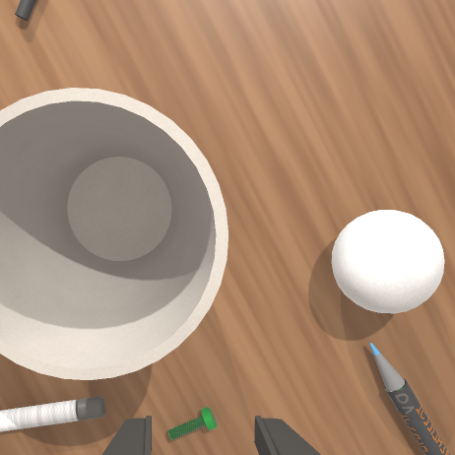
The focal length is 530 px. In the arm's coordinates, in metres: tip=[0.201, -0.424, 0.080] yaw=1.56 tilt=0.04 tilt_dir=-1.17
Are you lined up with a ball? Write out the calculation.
Ball: at (388, 261)
Where the gripper would land: (186, 291)
Gap right in the image: about 0.069 m
Gap up in the image: about 0.021 m
Image right, in the arm's axes = (cos(yaw), sin(yaw)) = (cos(1.56), sin(1.56)) = (0.011, 1.000)
Image up, in the arm's axes = (-sin(yaw), cos(yaw)) = (-1.000, 0.011)
Move = gap right * image right + gap up * image up = 0.069 * (0.011, 1.000) + 0.021 * (-1.000, 0.011) = (-0.020, 0.069) m
New position = tip + move = (0.201, -0.424) + (-0.020, 0.069) = (0.181, -0.355) m
Distance to move = sqrt((-0.020)^2 + 0.069^2) = 0.072 m
Lined up (within 0.02 m)? 0.072 >= 0.02, so no
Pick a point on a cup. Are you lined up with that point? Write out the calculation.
Cup: at (82, 233)
Where the gripper would land: (186, 291)
Gap right in the image: about -0.044 m
Gap up in the image: about 0.026 m
Image right, in the arm's axes = (cos(yaw), sin(yaw)) = (cos(1.56), sin(1.56)) = (0.011, 1.000)
Image up, in the arm's axes = (-sin(yaw), cos(yaw)) = (-1.000, 0.011)
Move = gap right * image right + gap up * image up = -0.044 * (0.011, 1.000) + 0.026 * (-1.000, 0.011) = (-0.026, -0.044) m
New position = tip + move = (0.201, -0.424) + (-0.026, -0.044) = (0.175, -0.468) m
Distance to move = sqrt((-0.026)^2 + (-0.044)^2) = 0.051 m
Lined up (within 0.02 m)? 0.051 >= 0.02, so no
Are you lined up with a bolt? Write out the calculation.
Bolt: at (194, 424)
Where the gripper would land: (186, 291)
Gap right in the image: about 0.004 m
Gap up in the image: about -0.057 m
Image right, in the arm's axes = (cos(yaw), sin(yaw)) = (cos(1.56), sin(1.56)) = (0.011, 1.000)
Image up, in the arm's axes = (-sin(yaw), cos(yaw)) = (-1.000, 0.011)
Move = gap right * image right + gap up * image up = 0.004 * (0.011, 1.000) + (-0.057) * (-1.000, 0.011) = (0.057, 0.003) m
New position = tip + move = (0.201, -0.424) + (0.057, 0.003) = (0.258, -0.421) m
Distance to move = sqrt(0.057^2 + 0.003^2) = 0.057 m
Lined up (within 0.02 m)? 0.057 >= 0.02, so no
